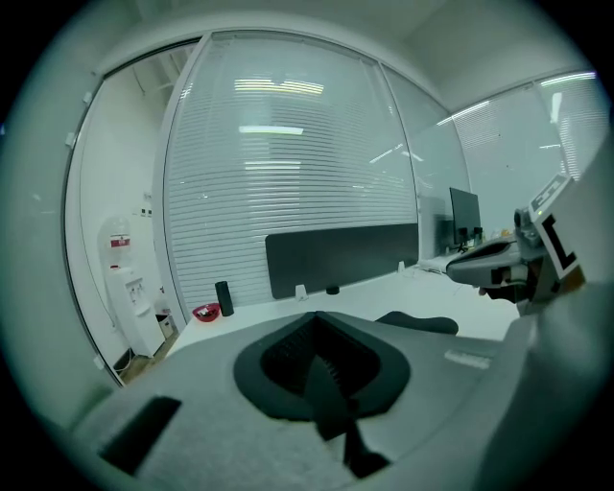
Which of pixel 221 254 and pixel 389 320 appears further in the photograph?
pixel 221 254

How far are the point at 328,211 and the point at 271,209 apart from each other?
0.225m

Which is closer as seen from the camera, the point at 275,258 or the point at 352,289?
the point at 275,258

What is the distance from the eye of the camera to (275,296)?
501mm

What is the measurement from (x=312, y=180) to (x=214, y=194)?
1.204ft

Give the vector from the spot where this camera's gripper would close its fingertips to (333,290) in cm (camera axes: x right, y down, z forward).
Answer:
(8.2, 13.5, 44.6)

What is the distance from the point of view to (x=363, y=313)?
400 mm

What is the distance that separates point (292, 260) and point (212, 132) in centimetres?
58.2

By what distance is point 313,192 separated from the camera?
549mm

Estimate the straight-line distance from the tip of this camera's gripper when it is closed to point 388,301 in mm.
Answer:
441

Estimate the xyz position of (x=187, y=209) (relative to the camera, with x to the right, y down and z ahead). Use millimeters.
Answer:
(-437, -118, 418)

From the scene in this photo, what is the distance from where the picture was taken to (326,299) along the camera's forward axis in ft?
1.678

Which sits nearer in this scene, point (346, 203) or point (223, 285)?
point (223, 285)

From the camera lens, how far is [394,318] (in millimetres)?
339

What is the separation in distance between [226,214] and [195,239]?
14.8cm

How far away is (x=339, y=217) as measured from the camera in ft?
1.932

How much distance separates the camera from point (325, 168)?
556mm

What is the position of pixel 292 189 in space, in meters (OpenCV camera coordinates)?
(-0.070, -0.201, 0.523)

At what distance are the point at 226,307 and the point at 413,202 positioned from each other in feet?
3.422

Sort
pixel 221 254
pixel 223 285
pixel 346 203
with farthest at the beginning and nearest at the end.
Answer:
1. pixel 346 203
2. pixel 221 254
3. pixel 223 285

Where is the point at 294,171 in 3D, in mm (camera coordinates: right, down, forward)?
(-64, -274, 520)

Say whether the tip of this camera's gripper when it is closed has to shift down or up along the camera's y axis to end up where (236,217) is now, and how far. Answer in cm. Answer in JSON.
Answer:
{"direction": "up", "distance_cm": 14.3}

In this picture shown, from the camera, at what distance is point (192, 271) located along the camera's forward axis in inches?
17.23

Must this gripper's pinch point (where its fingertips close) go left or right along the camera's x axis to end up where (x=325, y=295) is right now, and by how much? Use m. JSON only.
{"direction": "right", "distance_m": 0.050}

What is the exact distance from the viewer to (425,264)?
0.649m

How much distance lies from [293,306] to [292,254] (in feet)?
0.600

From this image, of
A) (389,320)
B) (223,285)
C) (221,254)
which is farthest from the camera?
(221,254)
